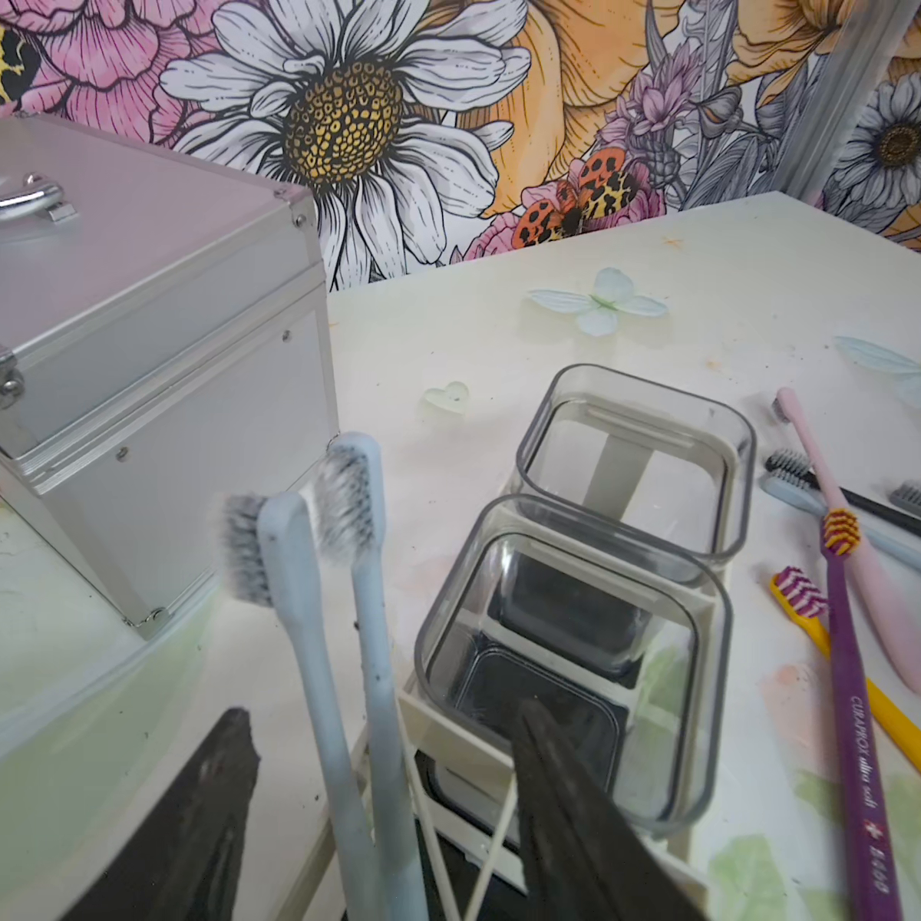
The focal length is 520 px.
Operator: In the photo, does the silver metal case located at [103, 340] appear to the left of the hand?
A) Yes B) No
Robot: A
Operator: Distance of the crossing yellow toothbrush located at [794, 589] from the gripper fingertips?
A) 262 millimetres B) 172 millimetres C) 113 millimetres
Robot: A
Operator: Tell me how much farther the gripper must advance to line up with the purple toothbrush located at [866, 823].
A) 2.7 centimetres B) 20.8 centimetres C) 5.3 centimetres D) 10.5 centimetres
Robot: C
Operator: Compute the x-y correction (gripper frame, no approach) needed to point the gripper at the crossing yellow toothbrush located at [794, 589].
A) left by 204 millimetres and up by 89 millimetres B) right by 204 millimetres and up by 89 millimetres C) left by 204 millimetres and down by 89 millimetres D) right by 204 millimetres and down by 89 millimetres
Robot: D
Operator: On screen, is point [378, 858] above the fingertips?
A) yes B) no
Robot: B
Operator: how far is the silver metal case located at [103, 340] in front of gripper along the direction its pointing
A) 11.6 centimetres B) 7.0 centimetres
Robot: A
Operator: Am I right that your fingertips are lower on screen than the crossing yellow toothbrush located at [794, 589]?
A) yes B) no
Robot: A
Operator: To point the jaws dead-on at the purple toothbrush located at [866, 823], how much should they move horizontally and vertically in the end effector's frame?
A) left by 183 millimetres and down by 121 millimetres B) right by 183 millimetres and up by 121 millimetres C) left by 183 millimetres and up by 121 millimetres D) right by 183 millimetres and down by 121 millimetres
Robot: D
